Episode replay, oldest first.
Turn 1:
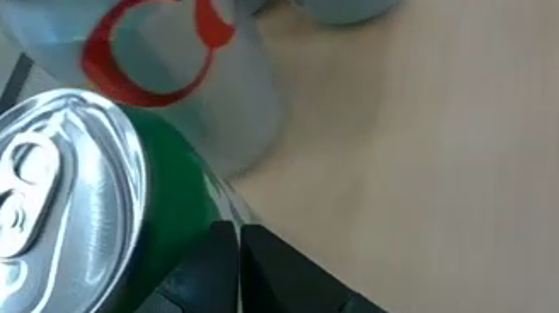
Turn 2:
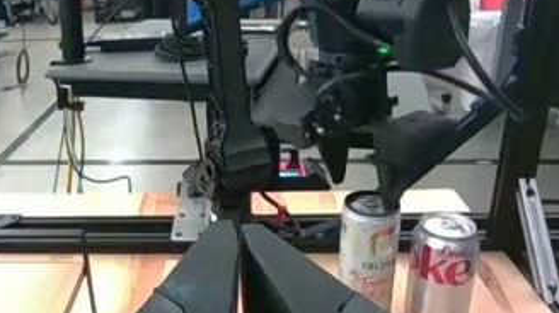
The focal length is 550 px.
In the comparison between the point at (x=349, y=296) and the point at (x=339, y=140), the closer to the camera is the point at (x=349, y=296).
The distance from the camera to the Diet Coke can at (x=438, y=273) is 60.0 cm.
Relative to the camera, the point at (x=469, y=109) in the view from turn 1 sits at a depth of 21.8 cm.
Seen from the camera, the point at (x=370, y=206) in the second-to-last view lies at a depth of 21.2 cm.
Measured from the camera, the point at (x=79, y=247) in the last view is 74.0 cm away.
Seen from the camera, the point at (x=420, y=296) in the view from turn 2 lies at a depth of 62.0 cm.
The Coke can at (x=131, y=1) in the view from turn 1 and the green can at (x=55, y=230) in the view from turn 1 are 5.9 cm apart.
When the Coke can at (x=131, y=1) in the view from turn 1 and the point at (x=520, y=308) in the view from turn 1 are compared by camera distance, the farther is the point at (x=520, y=308) in the view from turn 1.
